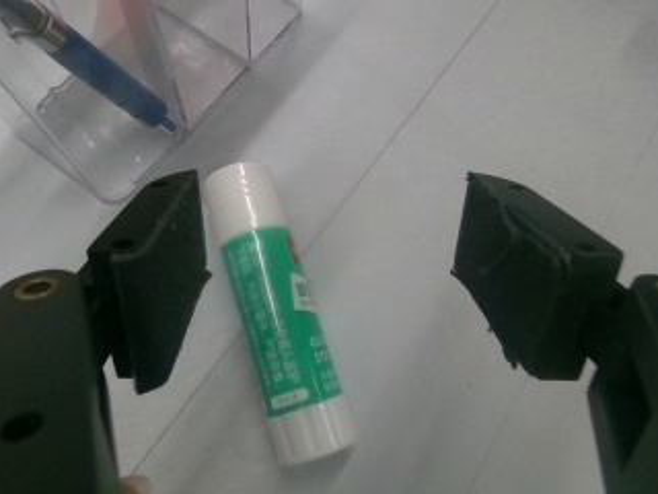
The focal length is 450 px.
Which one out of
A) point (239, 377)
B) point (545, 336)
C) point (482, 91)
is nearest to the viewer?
point (545, 336)

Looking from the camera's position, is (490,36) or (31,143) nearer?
(31,143)

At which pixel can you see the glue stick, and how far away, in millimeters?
(282, 309), 137 millimeters

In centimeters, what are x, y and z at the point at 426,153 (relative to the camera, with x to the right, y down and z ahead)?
(4.1, -3.9, 19.0)

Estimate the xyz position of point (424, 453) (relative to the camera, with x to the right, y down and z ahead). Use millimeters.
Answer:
(32, 70, 152)

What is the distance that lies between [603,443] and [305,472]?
3.89 inches

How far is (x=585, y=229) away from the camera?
0.085 metres

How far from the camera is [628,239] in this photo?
188 mm

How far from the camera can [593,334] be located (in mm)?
82

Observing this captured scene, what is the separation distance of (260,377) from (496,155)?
0.134 metres

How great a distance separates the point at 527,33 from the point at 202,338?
20.4 centimetres

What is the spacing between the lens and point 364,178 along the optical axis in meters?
0.183

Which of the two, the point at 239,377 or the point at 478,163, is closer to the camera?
the point at 239,377

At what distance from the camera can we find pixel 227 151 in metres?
0.179

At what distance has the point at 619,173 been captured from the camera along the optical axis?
0.198 m

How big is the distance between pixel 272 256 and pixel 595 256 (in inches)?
3.56

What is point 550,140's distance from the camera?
0.200 meters

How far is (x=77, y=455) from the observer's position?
0.152ft
